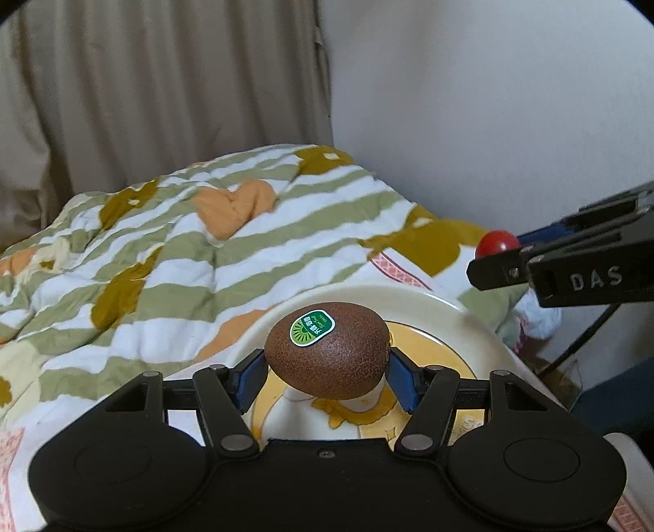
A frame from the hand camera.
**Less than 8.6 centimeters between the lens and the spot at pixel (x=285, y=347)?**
No.

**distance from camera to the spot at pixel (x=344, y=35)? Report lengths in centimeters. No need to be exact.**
Roughly 80 centimeters from the viewpoint.

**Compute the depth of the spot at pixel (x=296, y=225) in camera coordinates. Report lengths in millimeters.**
Around 675 millimeters.

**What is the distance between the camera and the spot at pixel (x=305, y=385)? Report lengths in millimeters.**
130 millimeters.

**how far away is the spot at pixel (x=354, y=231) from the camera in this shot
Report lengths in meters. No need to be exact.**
The depth is 0.64 meters.

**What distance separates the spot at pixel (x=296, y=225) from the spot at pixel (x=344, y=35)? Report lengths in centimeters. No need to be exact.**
I get 76 centimeters.

